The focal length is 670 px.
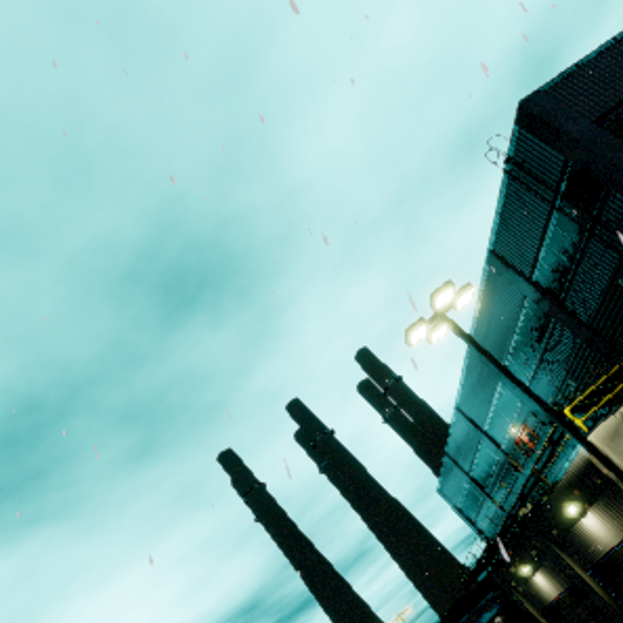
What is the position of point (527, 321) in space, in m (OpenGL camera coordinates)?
(10.41, -0.78, -32.50)

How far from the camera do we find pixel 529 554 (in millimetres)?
26281

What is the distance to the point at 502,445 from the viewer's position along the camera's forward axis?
42.1 m

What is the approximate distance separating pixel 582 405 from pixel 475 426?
15721 millimetres

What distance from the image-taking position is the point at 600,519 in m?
19.8

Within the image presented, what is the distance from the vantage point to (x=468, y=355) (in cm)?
3911

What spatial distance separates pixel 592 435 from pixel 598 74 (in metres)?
14.5

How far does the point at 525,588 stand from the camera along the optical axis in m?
29.0

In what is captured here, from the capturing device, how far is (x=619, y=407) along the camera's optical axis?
17817mm

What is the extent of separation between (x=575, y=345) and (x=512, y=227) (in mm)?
6043

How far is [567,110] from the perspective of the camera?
80.2 feet

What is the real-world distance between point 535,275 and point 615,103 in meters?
7.78

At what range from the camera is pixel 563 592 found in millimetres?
25601

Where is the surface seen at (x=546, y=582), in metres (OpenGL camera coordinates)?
(9.70, -11.27, -26.46)

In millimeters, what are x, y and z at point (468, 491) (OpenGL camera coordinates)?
(12636, -14750, -52270)

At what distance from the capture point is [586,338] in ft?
94.9

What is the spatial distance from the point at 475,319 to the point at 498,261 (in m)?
5.55
